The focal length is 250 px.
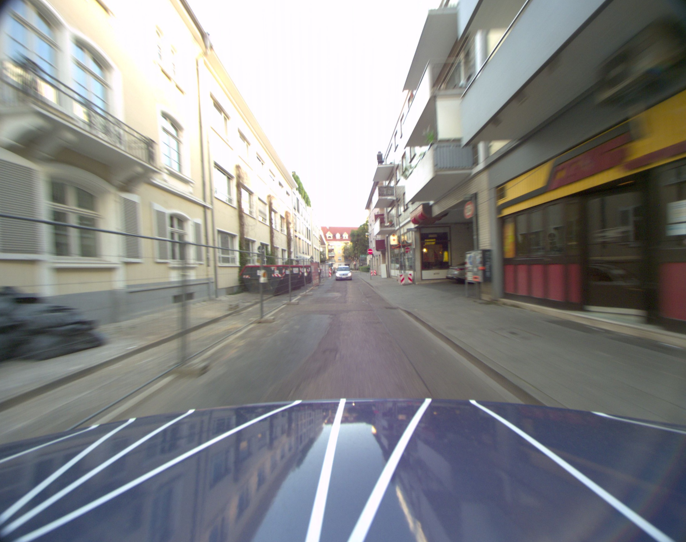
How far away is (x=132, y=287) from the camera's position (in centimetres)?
830

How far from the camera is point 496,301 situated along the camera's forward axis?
781 centimetres

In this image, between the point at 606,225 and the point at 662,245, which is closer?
the point at 662,245

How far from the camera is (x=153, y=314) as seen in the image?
29.8 ft

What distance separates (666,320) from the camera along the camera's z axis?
376cm

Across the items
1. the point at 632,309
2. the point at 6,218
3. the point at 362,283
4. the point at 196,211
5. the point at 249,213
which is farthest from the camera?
the point at 362,283

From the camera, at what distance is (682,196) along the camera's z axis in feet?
12.5

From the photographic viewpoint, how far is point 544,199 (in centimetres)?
584

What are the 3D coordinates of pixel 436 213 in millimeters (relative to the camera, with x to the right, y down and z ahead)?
(4668, -2850, 12606)

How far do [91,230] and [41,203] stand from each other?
1730 millimetres

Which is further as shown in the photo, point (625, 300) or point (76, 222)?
point (76, 222)

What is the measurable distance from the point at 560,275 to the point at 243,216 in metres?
17.8

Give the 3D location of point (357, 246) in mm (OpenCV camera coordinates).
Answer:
(3574, -6209, 63187)

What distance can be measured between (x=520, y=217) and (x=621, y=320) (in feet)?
10.3

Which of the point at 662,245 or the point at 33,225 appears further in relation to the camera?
the point at 33,225

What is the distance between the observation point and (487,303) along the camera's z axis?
27.1 ft

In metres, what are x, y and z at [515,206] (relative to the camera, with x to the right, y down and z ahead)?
(4.63, -1.72, 6.77)

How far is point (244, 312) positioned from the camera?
35.3 ft

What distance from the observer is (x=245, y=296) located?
50.7 feet

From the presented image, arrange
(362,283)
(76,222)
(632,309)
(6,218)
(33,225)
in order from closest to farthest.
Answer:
(632,309) < (6,218) < (33,225) < (76,222) < (362,283)

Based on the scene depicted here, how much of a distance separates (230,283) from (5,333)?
36.5 ft

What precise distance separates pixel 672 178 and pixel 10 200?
1176 centimetres

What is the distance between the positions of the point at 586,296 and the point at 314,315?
23.3ft
